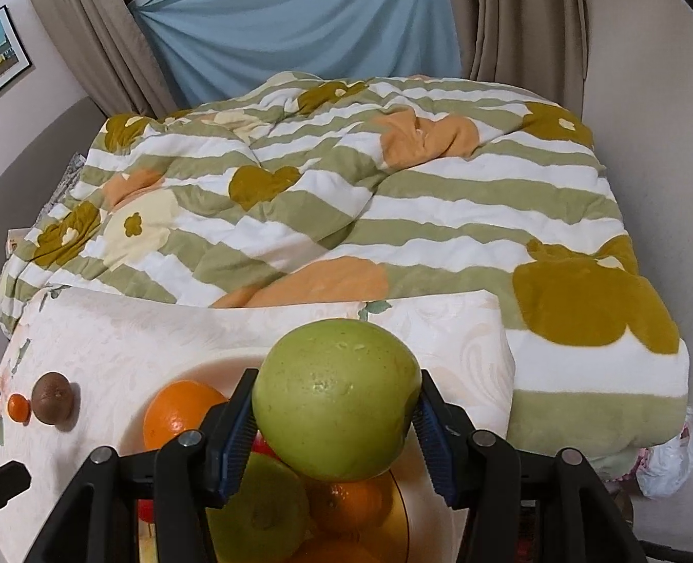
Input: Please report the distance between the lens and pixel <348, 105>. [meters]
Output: 0.762
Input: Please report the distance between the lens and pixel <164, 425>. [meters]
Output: 0.119
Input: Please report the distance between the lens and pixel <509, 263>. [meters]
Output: 0.341
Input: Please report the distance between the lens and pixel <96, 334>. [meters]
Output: 0.245
